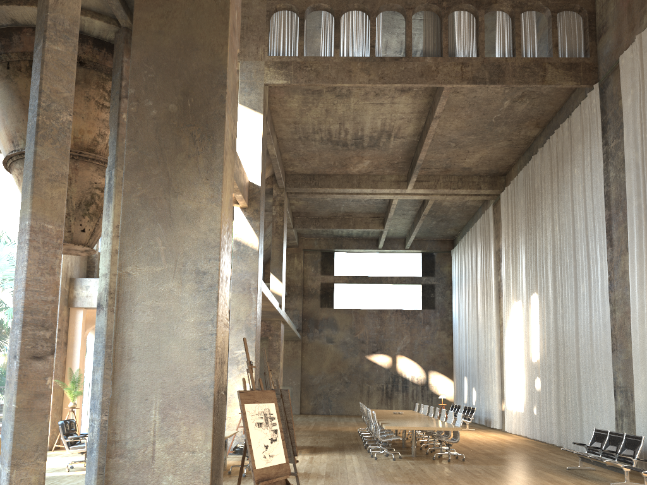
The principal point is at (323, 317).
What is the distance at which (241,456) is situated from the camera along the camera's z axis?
39.8 feet

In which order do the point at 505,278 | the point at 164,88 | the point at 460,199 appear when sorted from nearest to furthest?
the point at 164,88, the point at 505,278, the point at 460,199

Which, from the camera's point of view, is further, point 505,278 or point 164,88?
point 505,278

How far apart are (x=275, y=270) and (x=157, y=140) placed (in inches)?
560

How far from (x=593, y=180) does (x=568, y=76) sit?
8.52ft

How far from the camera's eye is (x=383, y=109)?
15.7 metres

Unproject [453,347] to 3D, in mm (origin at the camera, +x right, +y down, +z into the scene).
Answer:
(6669, 1514, 28520)

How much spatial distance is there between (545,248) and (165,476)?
13508 millimetres

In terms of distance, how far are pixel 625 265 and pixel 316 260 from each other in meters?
19.5

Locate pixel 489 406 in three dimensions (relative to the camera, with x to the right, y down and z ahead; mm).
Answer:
(6418, 3426, 21406)

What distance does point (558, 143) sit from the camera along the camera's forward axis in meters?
15.1

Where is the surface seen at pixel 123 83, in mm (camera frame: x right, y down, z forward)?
(-2637, -3094, 7322)

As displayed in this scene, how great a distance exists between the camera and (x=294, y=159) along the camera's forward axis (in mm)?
19345

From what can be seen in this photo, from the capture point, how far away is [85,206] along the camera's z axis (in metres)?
8.44

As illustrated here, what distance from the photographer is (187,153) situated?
19.8 ft

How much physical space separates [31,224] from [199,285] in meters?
1.66

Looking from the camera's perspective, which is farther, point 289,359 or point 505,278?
point 289,359

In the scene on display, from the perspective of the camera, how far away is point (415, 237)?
29.3m

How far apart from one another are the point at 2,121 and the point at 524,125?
45.6ft

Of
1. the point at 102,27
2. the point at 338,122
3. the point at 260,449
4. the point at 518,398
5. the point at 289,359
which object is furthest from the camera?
the point at 289,359

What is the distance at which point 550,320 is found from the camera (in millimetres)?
15560

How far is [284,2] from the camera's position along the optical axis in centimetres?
1363
